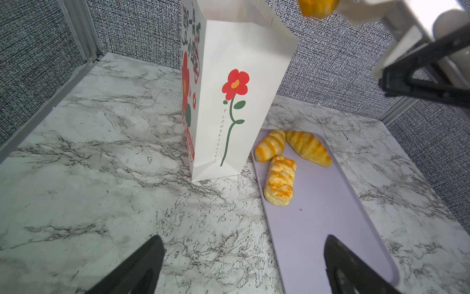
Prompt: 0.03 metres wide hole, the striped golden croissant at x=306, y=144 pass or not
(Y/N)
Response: N

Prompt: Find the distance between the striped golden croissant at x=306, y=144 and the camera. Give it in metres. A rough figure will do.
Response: 0.45 metres

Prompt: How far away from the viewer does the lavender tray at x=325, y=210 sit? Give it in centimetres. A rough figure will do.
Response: 39 centimetres

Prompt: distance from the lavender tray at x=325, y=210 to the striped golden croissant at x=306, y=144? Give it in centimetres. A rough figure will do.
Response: 16 centimetres

